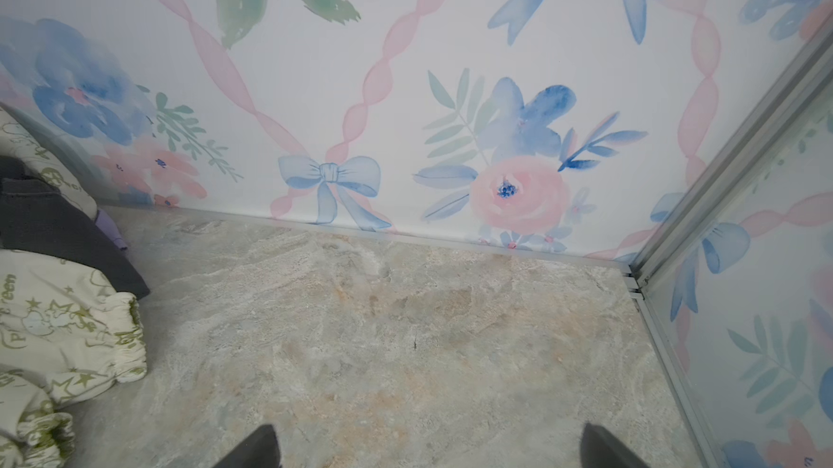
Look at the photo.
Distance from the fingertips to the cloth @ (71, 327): 0.401 metres.
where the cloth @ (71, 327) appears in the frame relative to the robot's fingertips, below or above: Above.
